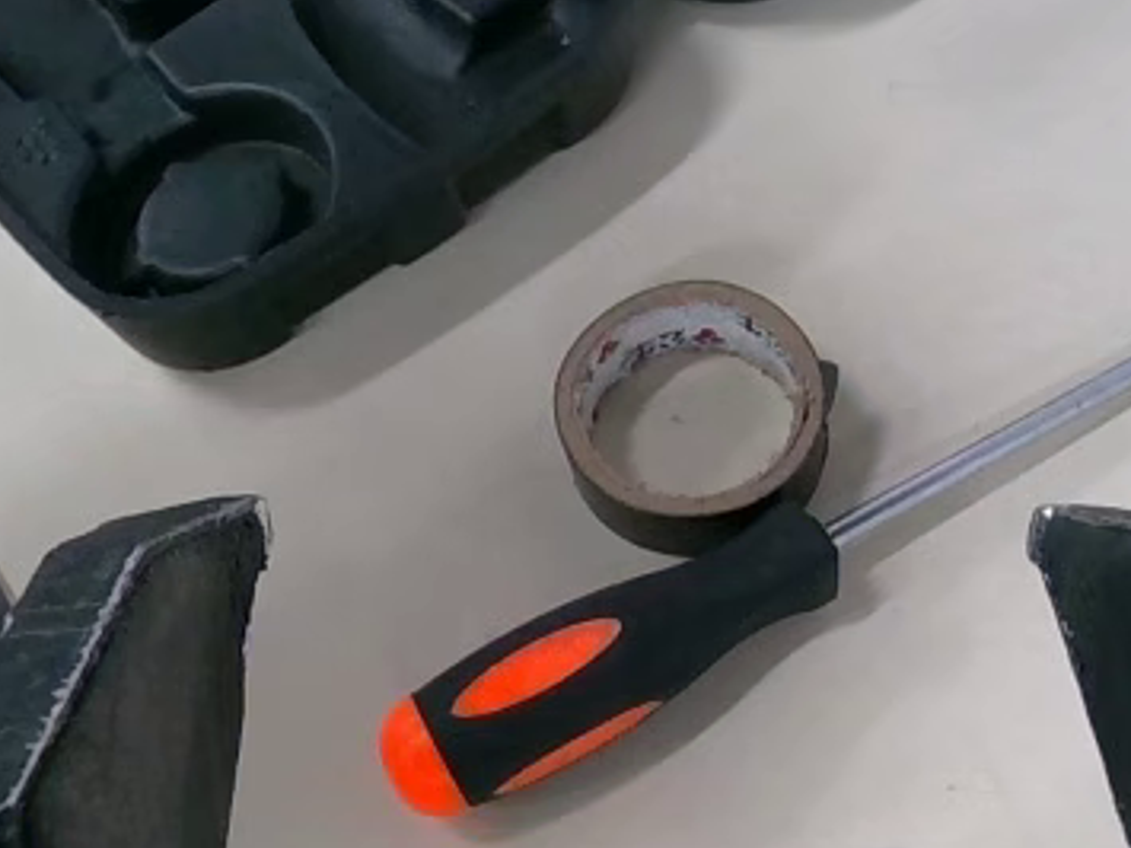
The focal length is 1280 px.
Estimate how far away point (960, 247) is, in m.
0.249
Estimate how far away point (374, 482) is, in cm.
25.2
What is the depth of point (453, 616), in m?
0.238
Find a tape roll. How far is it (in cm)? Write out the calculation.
Pixel: (689, 317)
Opposite edges: (573, 469), (814, 353)
Size in the image = √((814 − 573)² + (469 − 353)²) = 267 px
True size ≈ 4.8 cm
Distance from the camera = focal length × true size / size in the image = 1280 × 4.8 / 267 = 23.0 cm
